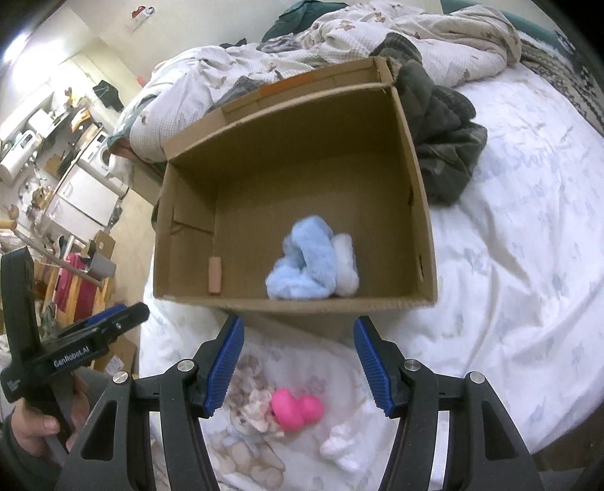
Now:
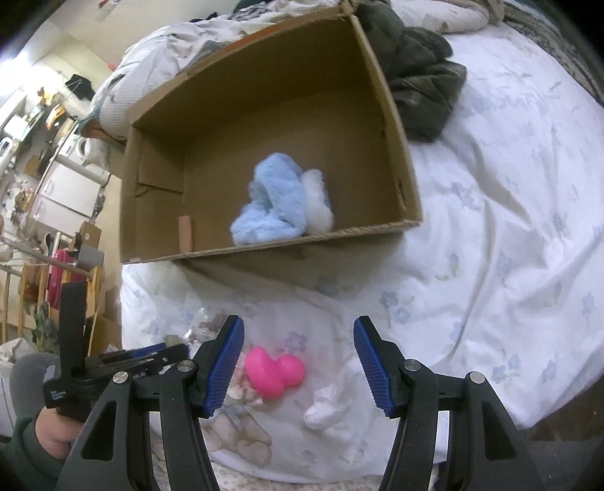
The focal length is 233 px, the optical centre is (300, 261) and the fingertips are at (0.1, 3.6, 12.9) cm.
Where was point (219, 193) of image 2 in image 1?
[251, 241]
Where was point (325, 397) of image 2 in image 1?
[339, 433]
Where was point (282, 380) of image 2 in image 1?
[303, 417]
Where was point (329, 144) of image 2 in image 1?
[359, 208]
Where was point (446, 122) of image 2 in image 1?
[464, 187]
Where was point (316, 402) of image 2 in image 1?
[331, 437]
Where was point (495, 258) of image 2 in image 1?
[496, 319]
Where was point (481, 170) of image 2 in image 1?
[491, 237]
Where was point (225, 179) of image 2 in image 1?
[258, 228]
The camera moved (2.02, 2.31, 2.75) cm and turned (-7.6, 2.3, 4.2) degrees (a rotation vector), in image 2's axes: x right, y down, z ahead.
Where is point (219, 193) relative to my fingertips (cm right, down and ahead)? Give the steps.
Match in image 1: (251, 241)
Lens distortion: too large to triangulate
Depth ≈ 26.8 cm
Right of the camera ≈ -10.1 cm
Down from the camera ≈ -8.5 cm
From the fingertips = (right, down, depth) - fingertips = (-10.1, -8.5, 26.8) - (0.1, 3.6, 12.9) = (-10.2, -12.1, 13.9) cm
Between the fingers? no
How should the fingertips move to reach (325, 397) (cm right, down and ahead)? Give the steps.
Match in image 1: (339, 433)
Lens distortion: too large to triangulate
Depth ≈ 15.8 cm
Right of the camera ≈ 1.9 cm
Down from the camera ≈ 10.6 cm
From the fingertips = (right, down, depth) - fingertips = (1.9, 10.6, 15.8) - (0.1, 3.6, 12.9) = (1.8, 7.0, 2.9) cm
Between the fingers? no
